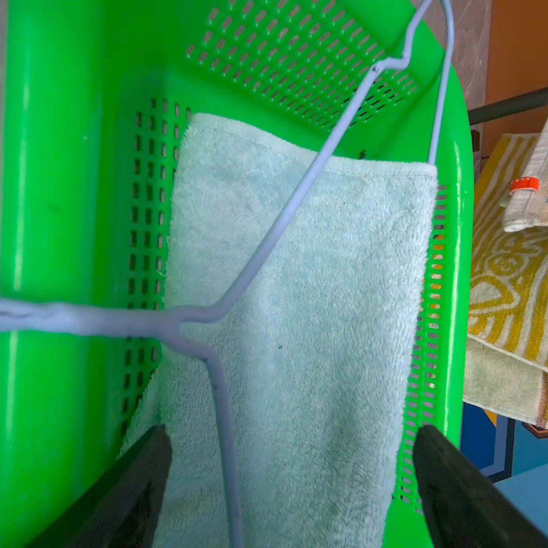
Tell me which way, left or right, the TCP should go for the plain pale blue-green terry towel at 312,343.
right
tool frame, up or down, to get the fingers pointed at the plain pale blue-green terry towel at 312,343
down
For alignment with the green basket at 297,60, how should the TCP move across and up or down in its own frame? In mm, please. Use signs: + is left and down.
-1, -108
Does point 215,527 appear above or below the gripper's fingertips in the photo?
below
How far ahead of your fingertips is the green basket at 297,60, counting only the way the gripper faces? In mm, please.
139
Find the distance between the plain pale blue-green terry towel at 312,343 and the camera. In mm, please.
177
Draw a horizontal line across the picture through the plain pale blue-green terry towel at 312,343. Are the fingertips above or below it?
below
